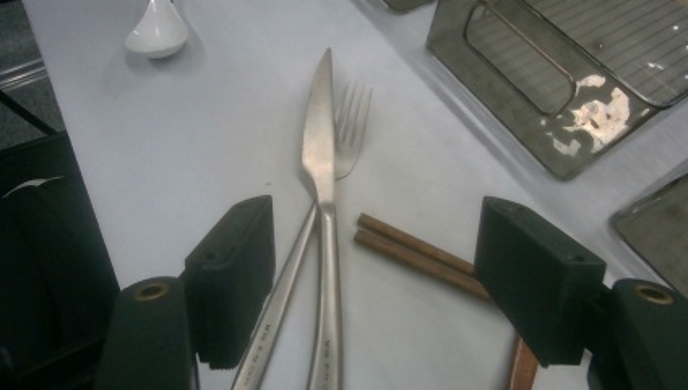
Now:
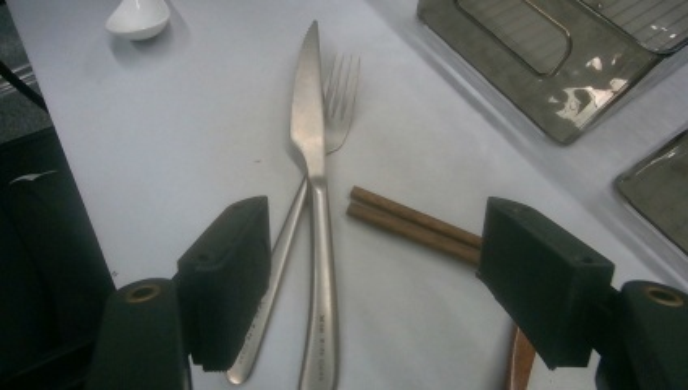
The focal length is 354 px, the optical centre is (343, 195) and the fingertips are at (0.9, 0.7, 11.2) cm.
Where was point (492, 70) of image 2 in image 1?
[497, 104]
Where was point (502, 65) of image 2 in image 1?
[506, 100]
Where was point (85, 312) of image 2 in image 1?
[88, 320]
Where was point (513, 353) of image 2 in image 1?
[512, 381]
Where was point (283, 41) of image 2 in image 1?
[296, 66]
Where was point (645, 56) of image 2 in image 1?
[643, 105]
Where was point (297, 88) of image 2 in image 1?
[310, 114]
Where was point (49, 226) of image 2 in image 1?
[56, 234]
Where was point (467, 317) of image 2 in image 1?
[468, 346]
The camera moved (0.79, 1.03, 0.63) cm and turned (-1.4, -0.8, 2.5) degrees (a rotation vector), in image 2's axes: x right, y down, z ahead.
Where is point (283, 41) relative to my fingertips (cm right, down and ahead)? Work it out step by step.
Same point in image 1: (296, 66)
Lens distortion: small, but the point shifts too little to triangulate reliably
Estimated depth ≈ 25.9 cm
Right of the camera = (x - centre x) * depth / focal length = (283 - 343) * 25.9 / 354 = -4.4 cm
Down from the camera = (y - centre y) * depth / focal length = (41 - 195) * 25.9 / 354 = -11.3 cm
From the fingertips = (right, down, depth) - fingertips = (-4.4, -11.3, 25.9) - (0.9, 0.7, 11.2) = (-5.3, -12.0, 14.7) cm
Between the fingers? no
